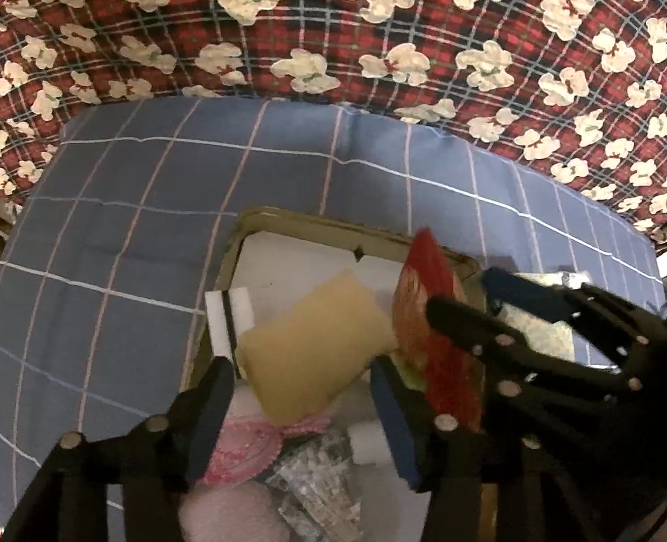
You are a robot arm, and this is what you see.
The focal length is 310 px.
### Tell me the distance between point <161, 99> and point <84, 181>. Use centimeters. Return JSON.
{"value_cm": 15}

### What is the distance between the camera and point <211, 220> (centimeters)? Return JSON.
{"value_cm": 26}

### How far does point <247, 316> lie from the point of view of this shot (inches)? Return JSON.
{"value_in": 7}

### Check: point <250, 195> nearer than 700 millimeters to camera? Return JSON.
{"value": true}

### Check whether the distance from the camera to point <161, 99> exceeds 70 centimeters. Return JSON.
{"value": false}

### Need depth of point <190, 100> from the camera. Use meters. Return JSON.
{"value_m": 0.32}

